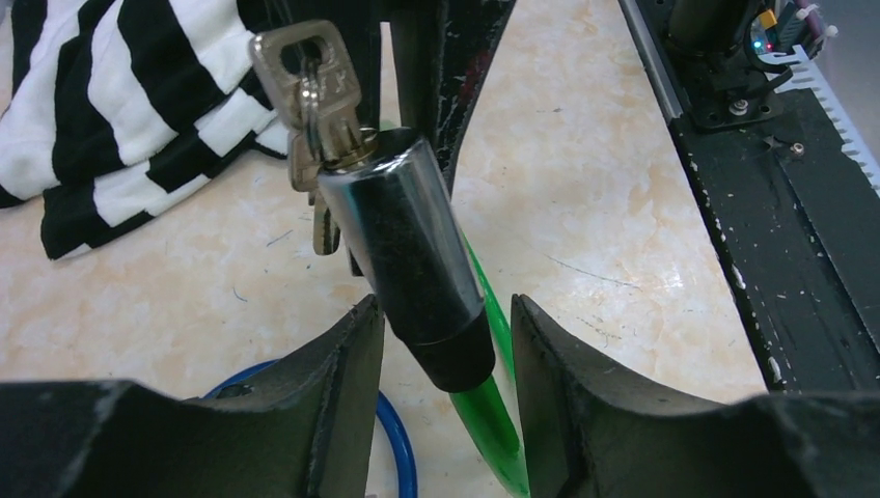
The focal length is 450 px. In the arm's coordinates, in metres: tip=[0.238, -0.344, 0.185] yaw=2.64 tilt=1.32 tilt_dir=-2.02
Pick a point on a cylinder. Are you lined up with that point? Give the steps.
Cylinder: pixel (386, 196)
Spot straight below the gripper: (447, 307)
Gap right in the picture ≈ 0.003 m
Gap up in the picture ≈ -0.006 m (measured parallel to the ground, though from here the point appears above the landing spot)
Picture right, in the arm's axes = (cos(yaw), sin(yaw)) = (cos(2.64), sin(2.64)) = (-0.877, 0.481)
Picture up, in the arm's axes = (-sin(yaw), cos(yaw)) = (-0.481, -0.877)
Move = gap right * picture right + gap up * picture up = 0.003 * (-0.877, 0.481) + (-0.006) * (-0.481, -0.877) = (0.000, 0.007) m
Target = tip + move = (0.238, -0.344) + (0.000, 0.007) = (0.238, -0.337) m
Length of the move = sqrt(0.000^2 + 0.007^2) = 0.007 m
Lined up (within 0.02 m)? 0.007 < 0.02, so yes
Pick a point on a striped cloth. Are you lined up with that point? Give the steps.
Striped cloth: pixel (138, 109)
Spot straight below the gripper: (447, 307)
Gap right in the picture ≈ -0.303 m
Gap up in the picture ≈ 0.235 m
Picture right, in the arm's axes = (cos(yaw), sin(yaw)) = (cos(2.64), sin(2.64)) = (-0.877, 0.481)
Picture up, in the arm's axes = (-sin(yaw), cos(yaw)) = (-0.481, -0.877)
Move = gap right * picture right + gap up * picture up = -0.303 * (-0.877, 0.481) + 0.235 * (-0.481, -0.877) = (0.153, -0.352) m
Target = tip + move = (0.238, -0.344) + (0.153, -0.352) = (0.391, -0.696) m
Length of the move = sqrt(0.153^2 + (-0.352)^2) = 0.384 m
Lined up (within 0.02 m)? 0.384 >= 0.02, so no
